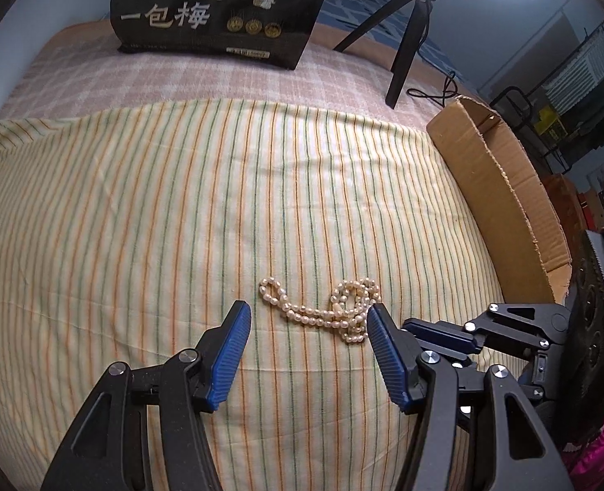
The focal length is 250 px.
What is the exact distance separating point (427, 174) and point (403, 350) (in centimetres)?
20.3

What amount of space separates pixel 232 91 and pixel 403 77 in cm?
20.7

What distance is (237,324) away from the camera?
0.101 metres

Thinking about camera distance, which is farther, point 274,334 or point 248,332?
point 274,334

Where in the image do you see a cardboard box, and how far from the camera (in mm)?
[506, 181], 174 mm

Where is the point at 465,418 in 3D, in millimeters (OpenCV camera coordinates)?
(89, 96, 93)

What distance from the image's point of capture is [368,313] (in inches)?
4.51

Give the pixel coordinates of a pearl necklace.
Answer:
(326,312)

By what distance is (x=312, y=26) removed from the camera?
18.1 cm

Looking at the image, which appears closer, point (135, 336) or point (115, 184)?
point (135, 336)

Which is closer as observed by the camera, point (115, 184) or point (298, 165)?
point (115, 184)

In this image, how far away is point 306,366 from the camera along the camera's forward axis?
13.5cm

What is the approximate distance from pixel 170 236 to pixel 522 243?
11.49 inches

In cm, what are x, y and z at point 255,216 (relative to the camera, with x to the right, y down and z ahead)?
(-2.9, -1.8, 15.7)

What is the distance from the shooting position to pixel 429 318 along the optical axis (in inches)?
6.76

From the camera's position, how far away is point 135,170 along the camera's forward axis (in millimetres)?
140

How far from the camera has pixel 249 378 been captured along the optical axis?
0.124 metres

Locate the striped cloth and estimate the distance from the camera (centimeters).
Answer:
[141, 210], 13.4 centimeters

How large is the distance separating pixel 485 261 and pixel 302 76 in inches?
10.89

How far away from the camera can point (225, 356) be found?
0.267 ft
